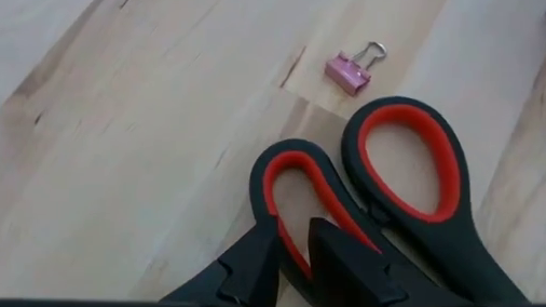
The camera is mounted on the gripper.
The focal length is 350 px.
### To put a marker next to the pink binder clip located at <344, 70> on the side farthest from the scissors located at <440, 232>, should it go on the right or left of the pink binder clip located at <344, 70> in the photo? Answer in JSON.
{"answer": "left"}

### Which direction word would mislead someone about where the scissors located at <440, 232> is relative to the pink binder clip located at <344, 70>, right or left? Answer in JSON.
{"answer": "left"}

